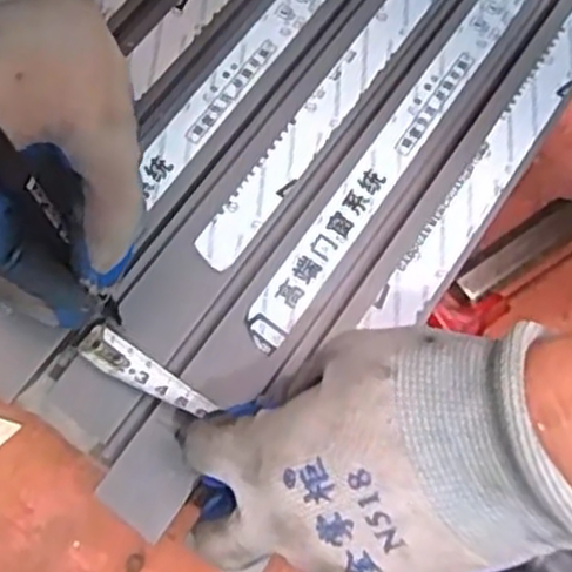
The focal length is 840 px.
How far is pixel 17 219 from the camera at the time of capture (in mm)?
303

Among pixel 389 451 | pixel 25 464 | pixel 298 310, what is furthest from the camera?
pixel 25 464

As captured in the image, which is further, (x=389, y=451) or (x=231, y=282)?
(x=231, y=282)

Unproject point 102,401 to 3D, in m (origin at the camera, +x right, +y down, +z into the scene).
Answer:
(-0.081, 0.050, 0.376)

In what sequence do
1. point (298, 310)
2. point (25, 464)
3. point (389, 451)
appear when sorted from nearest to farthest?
point (389, 451) → point (298, 310) → point (25, 464)

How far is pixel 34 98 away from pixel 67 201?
0.134 feet

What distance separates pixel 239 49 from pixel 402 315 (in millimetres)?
155

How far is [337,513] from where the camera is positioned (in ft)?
0.959

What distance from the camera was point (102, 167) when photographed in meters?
0.313

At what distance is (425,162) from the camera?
416mm

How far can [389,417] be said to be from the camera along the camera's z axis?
287 millimetres

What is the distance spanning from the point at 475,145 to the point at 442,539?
20.4cm

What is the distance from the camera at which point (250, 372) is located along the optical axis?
0.380m

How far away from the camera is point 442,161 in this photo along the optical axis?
16.44 inches

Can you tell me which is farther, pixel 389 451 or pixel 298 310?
pixel 298 310

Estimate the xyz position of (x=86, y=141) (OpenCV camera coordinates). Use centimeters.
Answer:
(-7.6, -5.5, 31.0)

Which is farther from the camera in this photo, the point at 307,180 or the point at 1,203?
the point at 307,180

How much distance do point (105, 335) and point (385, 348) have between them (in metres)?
0.132

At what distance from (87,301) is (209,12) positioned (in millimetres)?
177

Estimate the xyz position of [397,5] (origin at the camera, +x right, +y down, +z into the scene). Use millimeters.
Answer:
(60, -149, 434)

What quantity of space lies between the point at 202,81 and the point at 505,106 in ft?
0.509

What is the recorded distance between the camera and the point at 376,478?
28.6 centimetres

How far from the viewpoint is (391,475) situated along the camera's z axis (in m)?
0.285
